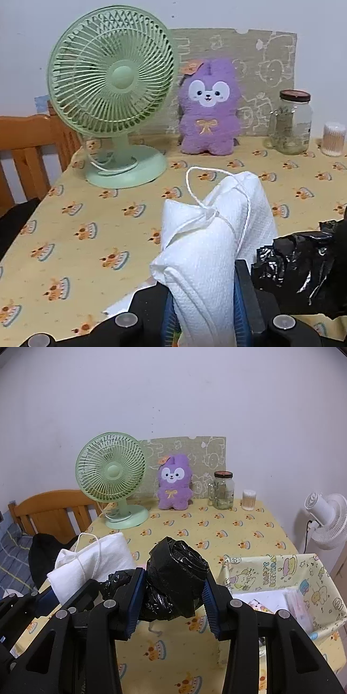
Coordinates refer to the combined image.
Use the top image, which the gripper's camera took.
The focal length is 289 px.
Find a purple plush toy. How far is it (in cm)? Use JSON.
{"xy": [210, 112], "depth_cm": 61.1}
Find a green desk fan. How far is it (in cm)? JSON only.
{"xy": [114, 94], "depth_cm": 40.5}
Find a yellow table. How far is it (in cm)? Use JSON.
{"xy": [86, 239], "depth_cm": 40.3}
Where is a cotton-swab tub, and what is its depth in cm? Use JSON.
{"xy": [334, 139], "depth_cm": 63.0}
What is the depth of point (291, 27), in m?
0.607
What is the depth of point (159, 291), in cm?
9.1
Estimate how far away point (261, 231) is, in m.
0.142
